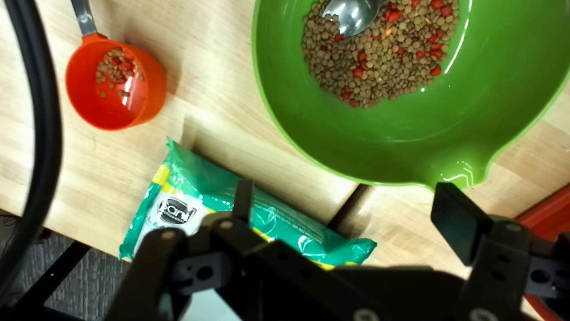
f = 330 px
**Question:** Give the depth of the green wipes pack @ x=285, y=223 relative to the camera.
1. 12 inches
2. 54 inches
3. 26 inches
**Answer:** 1

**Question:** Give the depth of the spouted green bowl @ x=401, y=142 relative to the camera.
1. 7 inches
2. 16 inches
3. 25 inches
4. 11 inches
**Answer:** 4

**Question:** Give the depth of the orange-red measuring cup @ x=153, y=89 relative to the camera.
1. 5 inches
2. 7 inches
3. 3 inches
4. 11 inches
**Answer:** 4

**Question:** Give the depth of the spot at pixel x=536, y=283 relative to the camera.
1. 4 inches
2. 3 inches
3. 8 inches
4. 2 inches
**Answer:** 1

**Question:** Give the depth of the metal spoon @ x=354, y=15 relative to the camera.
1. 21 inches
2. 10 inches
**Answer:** 2

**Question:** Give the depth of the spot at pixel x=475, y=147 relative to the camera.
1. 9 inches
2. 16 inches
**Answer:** 1

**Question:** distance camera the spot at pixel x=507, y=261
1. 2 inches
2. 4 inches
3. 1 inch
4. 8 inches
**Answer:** 2

